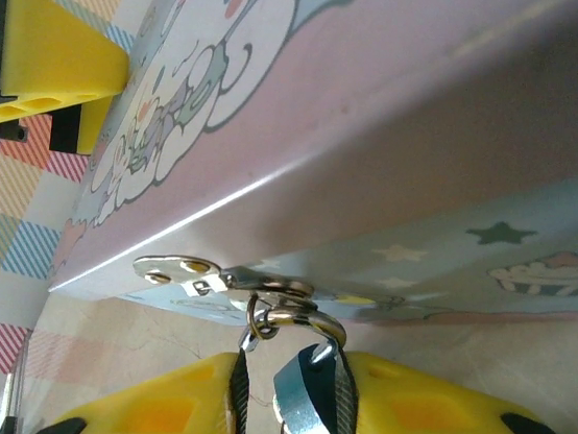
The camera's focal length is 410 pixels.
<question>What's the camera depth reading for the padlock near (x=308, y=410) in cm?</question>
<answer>approximately 9.8 centimeters</answer>
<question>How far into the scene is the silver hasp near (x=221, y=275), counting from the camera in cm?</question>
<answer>approximately 7.6 centimeters</answer>
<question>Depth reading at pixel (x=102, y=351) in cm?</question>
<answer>approximately 31.0 centimeters</answer>
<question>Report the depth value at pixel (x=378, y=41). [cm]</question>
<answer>approximately 3.3 centimeters</answer>
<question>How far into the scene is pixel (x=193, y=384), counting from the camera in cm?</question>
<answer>approximately 7.5 centimeters</answer>
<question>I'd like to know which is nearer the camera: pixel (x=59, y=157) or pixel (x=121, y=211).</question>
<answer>pixel (x=121, y=211)</answer>
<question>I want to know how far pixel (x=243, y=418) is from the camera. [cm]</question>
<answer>approximately 8.8 centimeters</answer>
